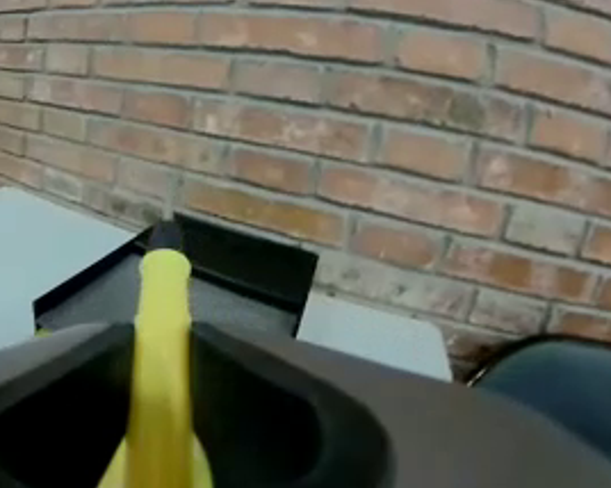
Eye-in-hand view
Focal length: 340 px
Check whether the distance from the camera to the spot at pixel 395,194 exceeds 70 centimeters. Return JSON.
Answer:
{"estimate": false}
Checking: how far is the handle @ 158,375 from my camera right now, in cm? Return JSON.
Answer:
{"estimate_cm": 10.3}
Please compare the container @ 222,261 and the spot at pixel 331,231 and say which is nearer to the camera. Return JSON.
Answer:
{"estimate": "container @ 222,261"}
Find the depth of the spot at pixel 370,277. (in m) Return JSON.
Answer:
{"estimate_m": 0.487}
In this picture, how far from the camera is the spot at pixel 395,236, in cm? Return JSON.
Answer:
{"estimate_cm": 46.1}
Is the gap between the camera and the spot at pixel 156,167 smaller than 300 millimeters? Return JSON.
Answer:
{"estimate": false}
